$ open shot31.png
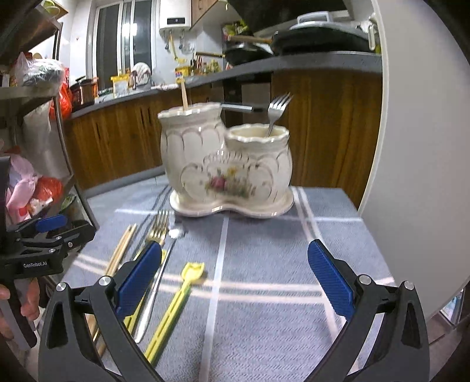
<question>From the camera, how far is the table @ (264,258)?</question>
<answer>Around 19.9 centimetres.</answer>
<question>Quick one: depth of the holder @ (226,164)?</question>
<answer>It's about 21.3 centimetres away.</answer>
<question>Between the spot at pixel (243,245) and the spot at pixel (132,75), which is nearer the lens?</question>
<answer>The spot at pixel (243,245), it seems.</answer>
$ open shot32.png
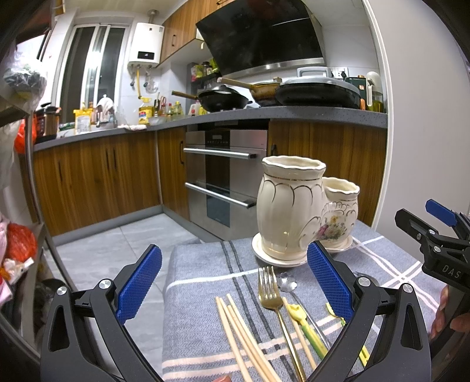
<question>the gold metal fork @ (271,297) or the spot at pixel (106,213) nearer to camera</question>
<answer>It's the gold metal fork @ (271,297).</answer>
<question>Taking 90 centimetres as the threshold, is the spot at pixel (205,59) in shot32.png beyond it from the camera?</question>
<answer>Yes</answer>
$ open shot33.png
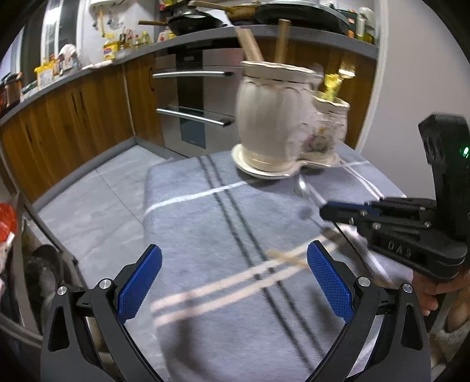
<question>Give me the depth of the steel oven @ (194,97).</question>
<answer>About 74.4 centimetres from the camera.</answer>
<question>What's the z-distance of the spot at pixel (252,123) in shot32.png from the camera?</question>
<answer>73.8 centimetres from the camera.</answer>
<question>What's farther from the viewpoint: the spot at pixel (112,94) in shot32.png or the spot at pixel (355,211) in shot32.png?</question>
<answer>The spot at pixel (112,94) in shot32.png lies farther out.</answer>
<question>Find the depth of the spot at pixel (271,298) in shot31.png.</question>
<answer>Estimated at 15.4 centimetres.</answer>
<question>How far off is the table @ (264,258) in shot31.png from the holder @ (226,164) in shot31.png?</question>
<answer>Estimated: 12.0 centimetres.</answer>
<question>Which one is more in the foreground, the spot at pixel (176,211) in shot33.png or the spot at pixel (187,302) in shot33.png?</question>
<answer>The spot at pixel (187,302) in shot33.png sits closer.</answer>
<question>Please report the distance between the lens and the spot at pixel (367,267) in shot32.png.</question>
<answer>Roughly 22.5 centimetres from the viewpoint.</answer>
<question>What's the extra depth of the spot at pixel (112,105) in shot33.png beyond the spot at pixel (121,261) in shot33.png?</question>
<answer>The spot at pixel (112,105) in shot33.png sits 38.3 centimetres further back.</answer>
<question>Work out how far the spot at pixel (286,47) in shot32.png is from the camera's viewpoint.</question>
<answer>About 85.6 centimetres from the camera.</answer>
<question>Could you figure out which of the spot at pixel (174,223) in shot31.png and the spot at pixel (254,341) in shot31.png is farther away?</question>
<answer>The more distant is the spot at pixel (174,223) in shot31.png.</answer>
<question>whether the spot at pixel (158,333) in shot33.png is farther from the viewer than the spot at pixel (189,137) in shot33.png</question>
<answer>No</answer>
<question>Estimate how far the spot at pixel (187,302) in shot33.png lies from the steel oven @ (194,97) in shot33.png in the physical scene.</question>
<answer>Roughly 83.5 centimetres in a straight line.</answer>
